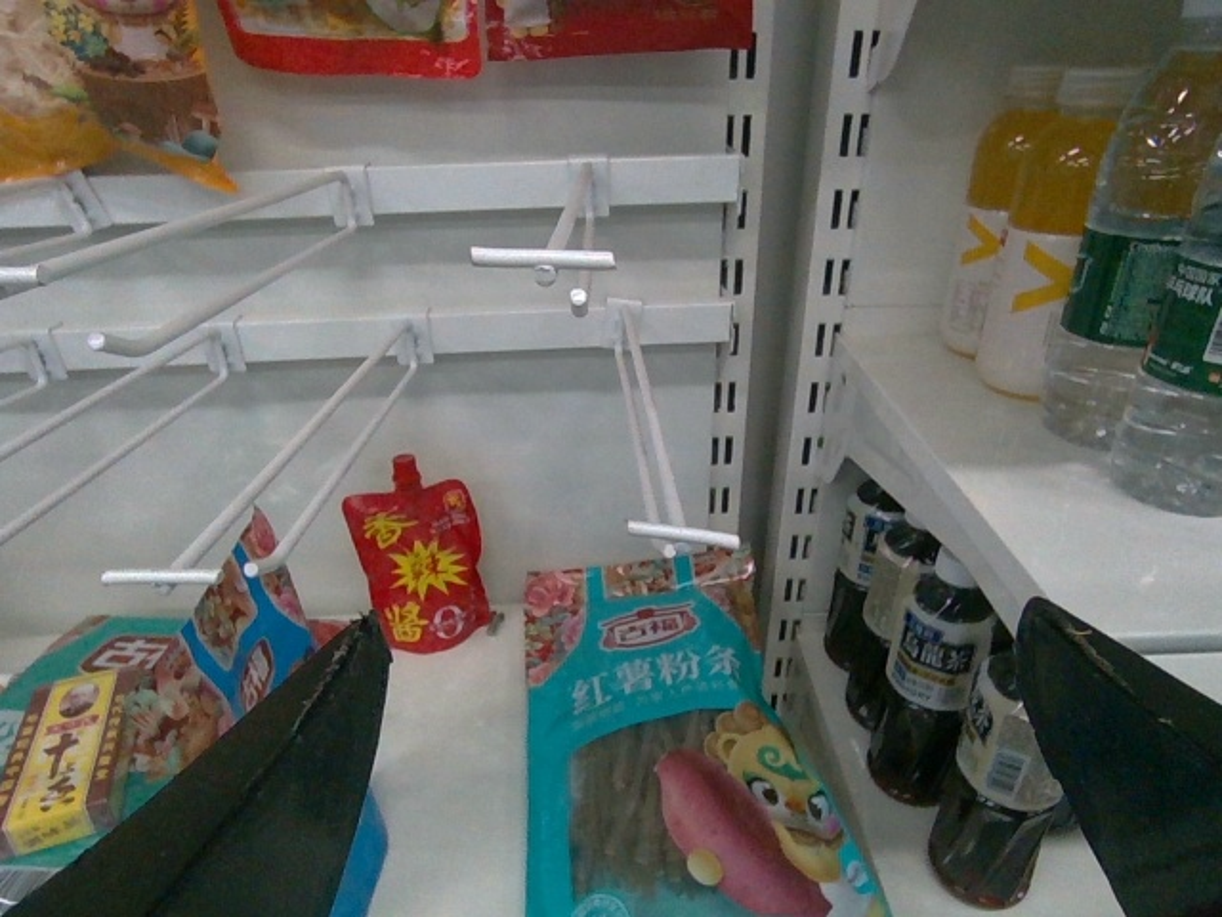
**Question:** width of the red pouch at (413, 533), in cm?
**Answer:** 9.4 cm.

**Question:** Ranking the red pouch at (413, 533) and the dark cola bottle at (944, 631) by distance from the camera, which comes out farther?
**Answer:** The red pouch.

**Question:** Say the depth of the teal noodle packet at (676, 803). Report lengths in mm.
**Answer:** 451 mm.

